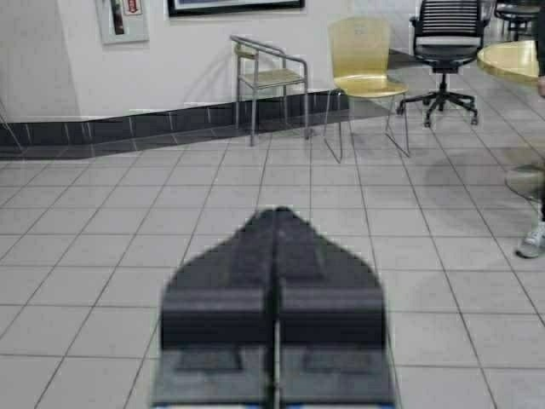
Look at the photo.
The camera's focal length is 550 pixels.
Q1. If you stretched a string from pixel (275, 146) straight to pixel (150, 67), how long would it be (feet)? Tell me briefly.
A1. Pixel (275, 146) and pixel (150, 67) are 3.1 feet apart.

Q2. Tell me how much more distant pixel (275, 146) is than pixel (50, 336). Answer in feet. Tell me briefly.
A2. The extra depth of pixel (275, 146) over pixel (50, 336) is 5.0 feet.

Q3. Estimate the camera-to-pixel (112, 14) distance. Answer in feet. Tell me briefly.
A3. Pixel (112, 14) lies at roughly 10.9 feet from the camera.

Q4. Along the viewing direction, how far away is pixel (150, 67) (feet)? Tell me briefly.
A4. From the lens, pixel (150, 67) is about 11.5 feet away.

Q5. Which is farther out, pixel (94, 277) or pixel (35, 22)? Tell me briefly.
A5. Of pixel (94, 277) and pixel (35, 22), the more distant from the viewpoint is pixel (35, 22).

